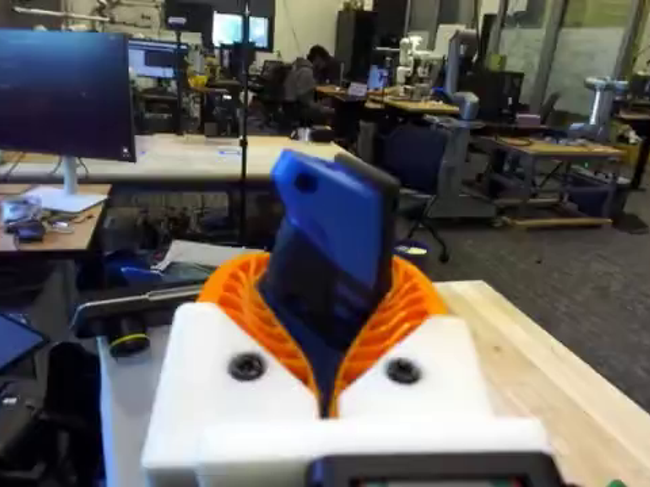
Query: the depth at the spot at pixel x=610, y=342?
Result: The camera is 2.74 metres from the spot at pixel x=610, y=342.
Query: The spot at pixel x=100, y=173 is how far from the spot at pixel x=574, y=48?
Result: Somewhere around 5.90 metres.
Query: Tell me how far into the scene the spot at pixel x=457, y=209 sits, measured from the camera.
Result: Approximately 4.38 metres.
Query: Estimate the distance from the camera to the spot at pixel x=416, y=99.
Result: 5.04 metres or so.
Query: Which one's nearer, the spot at pixel x=100, y=173 or the spot at pixel x=474, y=39?
Result: Going with the spot at pixel x=100, y=173.
Query: Kindly provide the distance between the spot at pixel x=457, y=209 and the spot at pixel x=474, y=39.
Result: Just about 1.73 metres.
